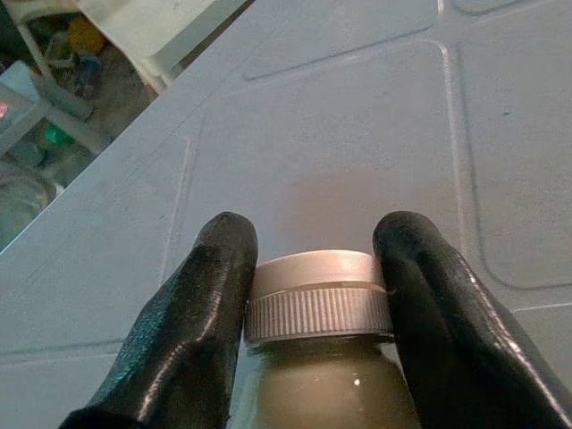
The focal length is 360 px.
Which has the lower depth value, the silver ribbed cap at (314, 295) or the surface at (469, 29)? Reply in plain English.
Looks like the silver ribbed cap at (314, 295).
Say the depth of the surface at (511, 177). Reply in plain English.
About 0.111 metres.
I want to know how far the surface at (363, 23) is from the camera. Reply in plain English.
Close to 0.160 metres.
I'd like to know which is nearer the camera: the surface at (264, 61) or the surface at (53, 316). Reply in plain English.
That's the surface at (53, 316).
